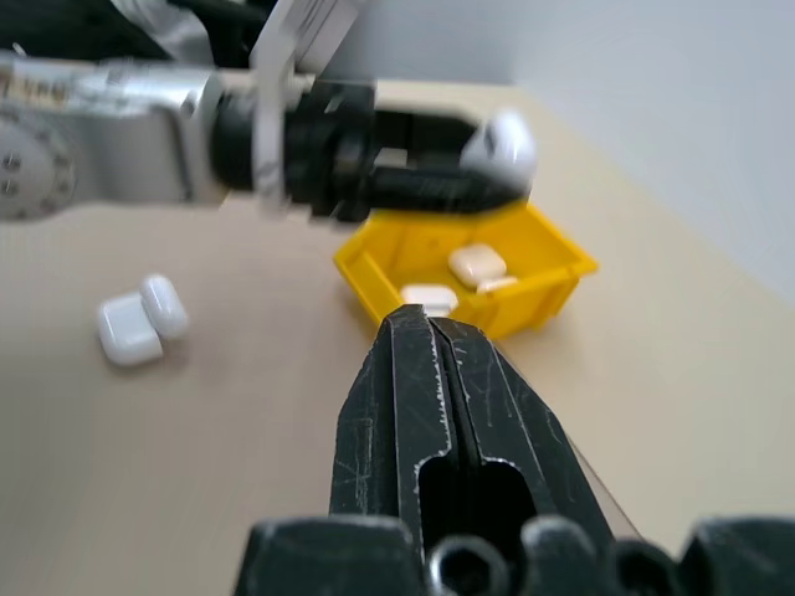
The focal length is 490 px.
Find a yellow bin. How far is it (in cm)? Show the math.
Pixel: (395, 251)
Opposite edges: (348, 281), (596, 265)
Apparent span = √((596 − 348)² + (281 − 265)²) = 249 px
Real span ≈ 19.9 cm
Depth = focal length × real span ÷ apparent span = 490 × 19.9 ÷ 249 = 39.2 cm
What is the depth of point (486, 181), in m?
0.218
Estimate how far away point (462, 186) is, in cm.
21.6
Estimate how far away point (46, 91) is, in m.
0.205
